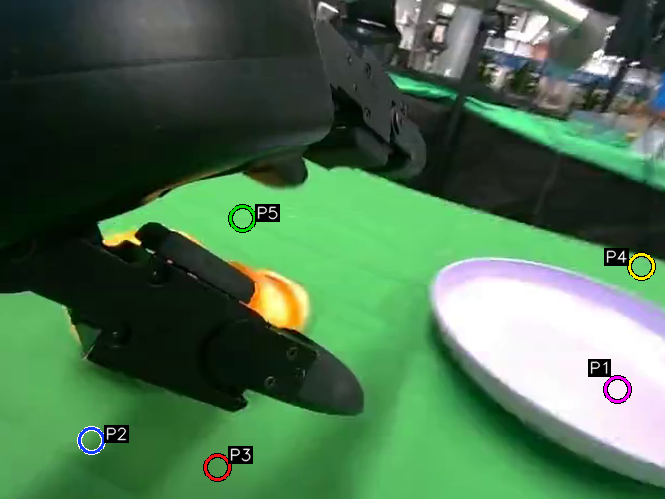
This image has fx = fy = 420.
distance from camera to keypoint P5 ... 0.379 m
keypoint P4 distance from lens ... 0.478 m
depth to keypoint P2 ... 0.161 m
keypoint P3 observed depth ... 0.161 m
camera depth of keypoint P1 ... 0.250 m
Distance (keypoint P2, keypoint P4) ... 0.554 m
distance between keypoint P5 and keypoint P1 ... 0.306 m
